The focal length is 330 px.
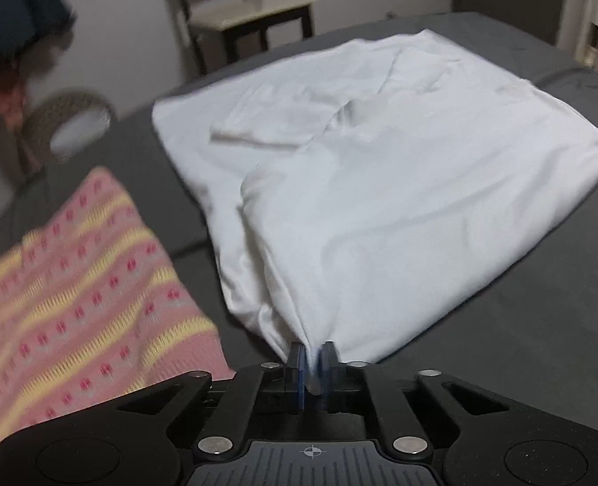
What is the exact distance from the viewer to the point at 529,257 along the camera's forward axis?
187 mm

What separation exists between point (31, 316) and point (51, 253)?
0.059m

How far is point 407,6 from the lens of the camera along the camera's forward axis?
1.686m

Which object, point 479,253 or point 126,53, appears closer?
point 479,253

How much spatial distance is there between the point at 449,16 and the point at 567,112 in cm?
40.7

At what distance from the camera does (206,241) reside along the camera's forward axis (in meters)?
0.234

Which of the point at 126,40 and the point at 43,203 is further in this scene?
the point at 126,40

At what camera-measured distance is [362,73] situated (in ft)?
1.160

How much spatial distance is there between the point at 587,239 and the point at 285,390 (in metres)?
0.246

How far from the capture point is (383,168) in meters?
0.222

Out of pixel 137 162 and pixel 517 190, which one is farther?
pixel 137 162

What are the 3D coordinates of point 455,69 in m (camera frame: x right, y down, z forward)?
(0.188, -0.218, 0.340)

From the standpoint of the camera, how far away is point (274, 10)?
945mm

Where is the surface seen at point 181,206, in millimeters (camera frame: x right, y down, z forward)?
(-96, -31, 261)

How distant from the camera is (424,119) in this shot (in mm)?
258

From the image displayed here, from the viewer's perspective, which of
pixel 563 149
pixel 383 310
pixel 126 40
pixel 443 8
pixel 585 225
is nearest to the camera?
pixel 383 310

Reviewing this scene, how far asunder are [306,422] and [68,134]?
1313mm

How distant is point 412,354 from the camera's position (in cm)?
16.5

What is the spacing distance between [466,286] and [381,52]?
364 millimetres

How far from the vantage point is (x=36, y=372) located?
0.564 feet

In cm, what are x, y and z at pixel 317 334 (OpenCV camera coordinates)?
(0.8, 4.0, 14.4)

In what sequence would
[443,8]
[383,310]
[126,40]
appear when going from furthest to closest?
[443,8]
[126,40]
[383,310]

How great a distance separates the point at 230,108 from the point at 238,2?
3.940ft
